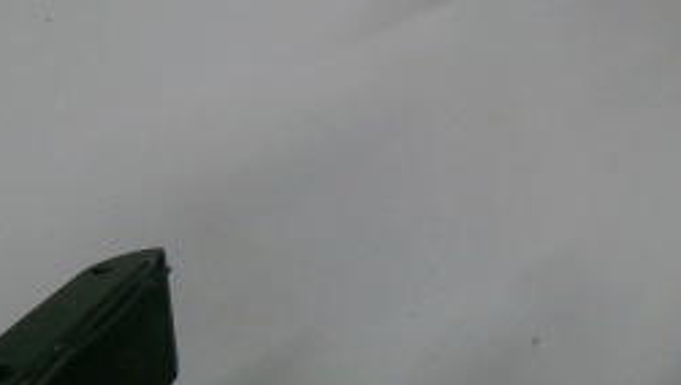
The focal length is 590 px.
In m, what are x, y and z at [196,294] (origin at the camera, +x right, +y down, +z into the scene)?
(-0.033, 0.023, 0.134)

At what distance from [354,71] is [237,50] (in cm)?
3.7

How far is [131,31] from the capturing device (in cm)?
19.3

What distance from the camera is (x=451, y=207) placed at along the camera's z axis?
0.15 metres

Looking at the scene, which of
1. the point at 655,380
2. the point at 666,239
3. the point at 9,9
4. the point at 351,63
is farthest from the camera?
the point at 9,9

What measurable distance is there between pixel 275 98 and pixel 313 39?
0.092 feet

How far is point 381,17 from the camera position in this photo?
0.634 feet

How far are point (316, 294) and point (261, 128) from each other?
0.05 metres

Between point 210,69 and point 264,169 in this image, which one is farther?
point 210,69

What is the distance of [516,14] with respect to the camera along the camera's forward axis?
0.19m

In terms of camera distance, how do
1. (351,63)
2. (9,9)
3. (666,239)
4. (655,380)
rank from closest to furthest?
(655,380), (666,239), (351,63), (9,9)

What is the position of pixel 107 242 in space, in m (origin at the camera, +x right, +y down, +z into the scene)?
(-0.056, 0.012, 0.144)

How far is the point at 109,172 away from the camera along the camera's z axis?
15.8 centimetres

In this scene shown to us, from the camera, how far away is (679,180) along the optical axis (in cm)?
14.9

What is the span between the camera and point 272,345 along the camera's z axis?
0.412 ft

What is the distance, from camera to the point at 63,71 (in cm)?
18.2

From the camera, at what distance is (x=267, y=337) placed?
127 millimetres

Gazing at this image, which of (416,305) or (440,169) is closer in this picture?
(416,305)

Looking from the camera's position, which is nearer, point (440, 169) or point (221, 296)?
point (221, 296)

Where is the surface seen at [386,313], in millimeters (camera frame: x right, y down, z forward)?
(10, 27, 129)

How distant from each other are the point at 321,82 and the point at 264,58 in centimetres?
2.1

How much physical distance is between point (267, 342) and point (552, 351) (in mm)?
61

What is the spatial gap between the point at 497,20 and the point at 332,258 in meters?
0.10
